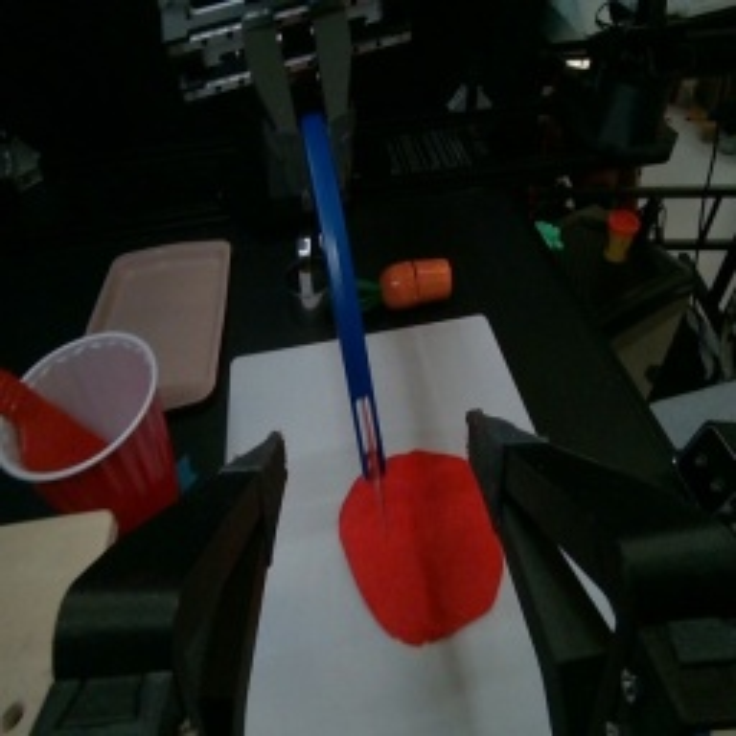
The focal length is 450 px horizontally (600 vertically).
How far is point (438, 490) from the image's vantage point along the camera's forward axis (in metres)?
0.37

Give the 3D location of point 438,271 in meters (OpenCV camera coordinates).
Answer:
(0.074, -0.081, 0.488)

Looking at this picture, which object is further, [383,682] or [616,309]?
[616,309]

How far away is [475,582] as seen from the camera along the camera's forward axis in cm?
32.4

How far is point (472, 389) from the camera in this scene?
42.8 centimetres

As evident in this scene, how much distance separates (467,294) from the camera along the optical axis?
51.1cm

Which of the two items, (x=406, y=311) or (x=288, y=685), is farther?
(x=406, y=311)

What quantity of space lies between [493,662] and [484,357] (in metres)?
0.22

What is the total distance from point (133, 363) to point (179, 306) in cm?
19.3

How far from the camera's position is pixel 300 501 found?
0.37 meters

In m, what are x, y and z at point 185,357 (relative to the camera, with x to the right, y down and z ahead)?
(-0.192, -0.011, 0.469)

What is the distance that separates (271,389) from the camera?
1.432 ft

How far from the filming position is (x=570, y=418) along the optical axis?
1.339 ft

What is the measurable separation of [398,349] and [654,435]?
240mm

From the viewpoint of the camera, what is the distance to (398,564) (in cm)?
33.5

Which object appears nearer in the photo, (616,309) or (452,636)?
(452,636)

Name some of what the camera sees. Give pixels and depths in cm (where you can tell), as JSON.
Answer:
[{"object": "pink tray", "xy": [168, 288], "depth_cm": 53.6}, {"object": "white mat", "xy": [481, 401]}, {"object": "red cup", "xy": [76, 418]}]

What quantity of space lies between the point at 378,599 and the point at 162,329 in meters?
0.33
